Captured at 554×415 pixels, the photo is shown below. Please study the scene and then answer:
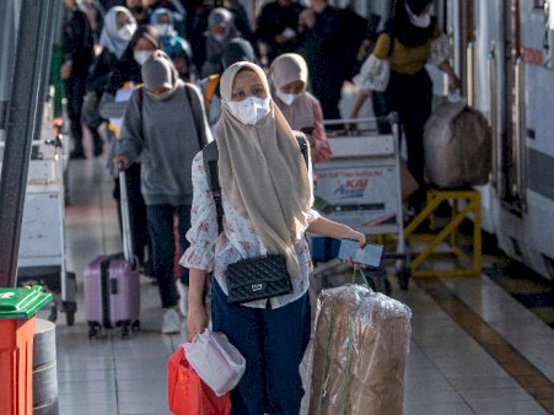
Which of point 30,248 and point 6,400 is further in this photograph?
point 30,248

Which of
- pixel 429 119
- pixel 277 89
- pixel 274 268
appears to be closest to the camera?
pixel 274 268

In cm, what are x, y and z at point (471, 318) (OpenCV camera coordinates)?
(111, 64, 1905)

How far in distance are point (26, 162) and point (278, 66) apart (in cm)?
528

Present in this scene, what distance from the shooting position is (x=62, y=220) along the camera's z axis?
18.6m

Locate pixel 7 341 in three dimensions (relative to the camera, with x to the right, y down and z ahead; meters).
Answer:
(-1.00, 0.50, 12.34)

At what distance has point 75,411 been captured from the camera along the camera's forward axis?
15.2 m

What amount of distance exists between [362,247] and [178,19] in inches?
1106

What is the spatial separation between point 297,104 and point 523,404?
3.36 metres

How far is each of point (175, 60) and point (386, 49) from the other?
2.83 meters

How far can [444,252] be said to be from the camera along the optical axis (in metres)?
23.0

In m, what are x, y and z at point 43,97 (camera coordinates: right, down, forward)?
(-1.63, -0.77, 23.14)

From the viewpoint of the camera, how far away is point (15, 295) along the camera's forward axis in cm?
1260

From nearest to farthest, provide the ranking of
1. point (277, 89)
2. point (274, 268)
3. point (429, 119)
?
point (274, 268) < point (277, 89) < point (429, 119)

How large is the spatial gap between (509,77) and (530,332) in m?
4.19

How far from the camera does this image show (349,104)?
4520cm

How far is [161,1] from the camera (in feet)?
134

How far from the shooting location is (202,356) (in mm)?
11540

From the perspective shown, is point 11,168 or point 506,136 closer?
point 11,168

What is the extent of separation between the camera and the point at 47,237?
61.0 ft

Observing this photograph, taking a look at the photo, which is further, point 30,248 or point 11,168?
point 30,248

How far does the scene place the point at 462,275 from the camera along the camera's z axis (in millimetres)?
21460

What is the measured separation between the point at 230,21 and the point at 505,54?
40.4 ft
